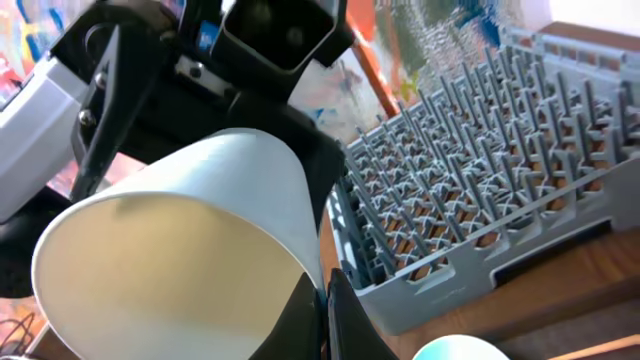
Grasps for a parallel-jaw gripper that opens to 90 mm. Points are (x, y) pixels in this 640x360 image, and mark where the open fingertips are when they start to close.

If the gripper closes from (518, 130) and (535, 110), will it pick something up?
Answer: No

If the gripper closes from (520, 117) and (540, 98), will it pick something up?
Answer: No

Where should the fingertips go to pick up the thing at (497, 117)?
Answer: [[489, 127], [509, 122]]

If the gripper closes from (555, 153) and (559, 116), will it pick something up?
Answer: No

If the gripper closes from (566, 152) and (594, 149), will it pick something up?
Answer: No

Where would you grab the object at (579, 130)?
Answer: [[566, 133], [592, 129]]

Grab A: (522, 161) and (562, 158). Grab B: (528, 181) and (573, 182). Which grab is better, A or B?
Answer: A

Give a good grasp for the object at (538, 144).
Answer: [[520, 153], [567, 148]]

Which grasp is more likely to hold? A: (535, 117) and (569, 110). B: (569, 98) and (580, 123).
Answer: A

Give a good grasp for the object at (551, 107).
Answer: [[531, 122], [572, 107]]

